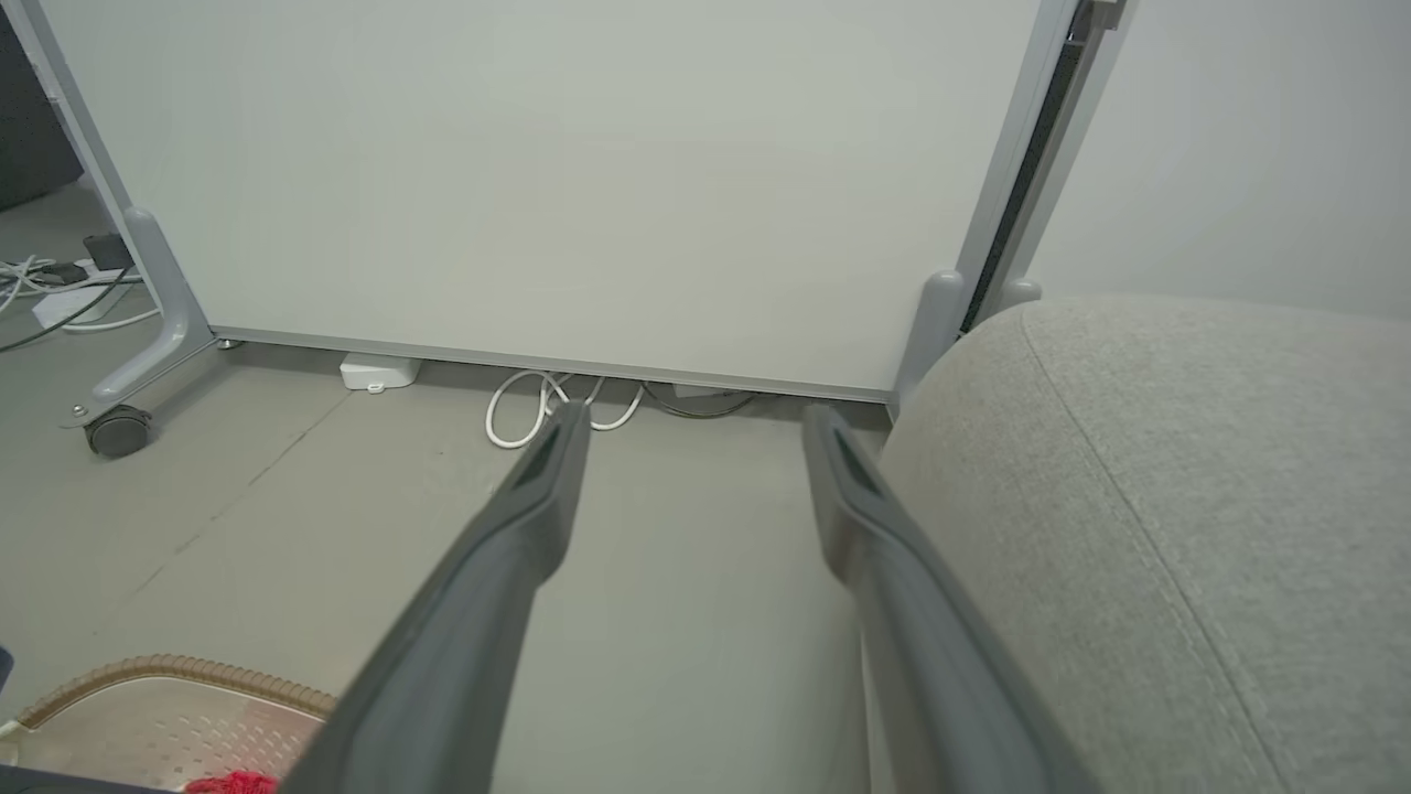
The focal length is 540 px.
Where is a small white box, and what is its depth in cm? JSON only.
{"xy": [378, 371], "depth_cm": 73.8}
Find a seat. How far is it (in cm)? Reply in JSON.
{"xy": [1156, 495], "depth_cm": 17.9}
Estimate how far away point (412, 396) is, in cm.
73.9
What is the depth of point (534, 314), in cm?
65.3
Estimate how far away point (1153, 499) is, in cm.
18.0
